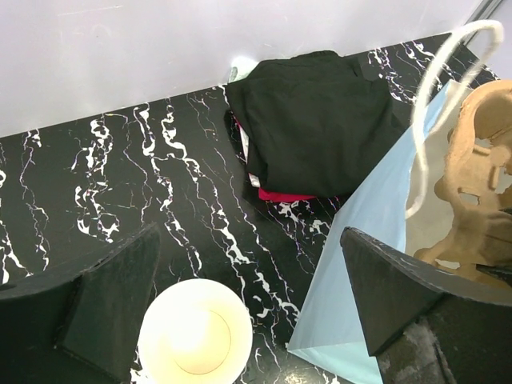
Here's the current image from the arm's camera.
- Which way, and how far, should the hand shift sideways to be centered on the brown pulp cup carrier near column 478, row 238? (Unit: millimeters)
- Right 148mm
- Along the tool's pointing axis, how far past the tip is the brown pulp cup carrier near column 478, row 238? (Unit: millimeters)
- About 29mm
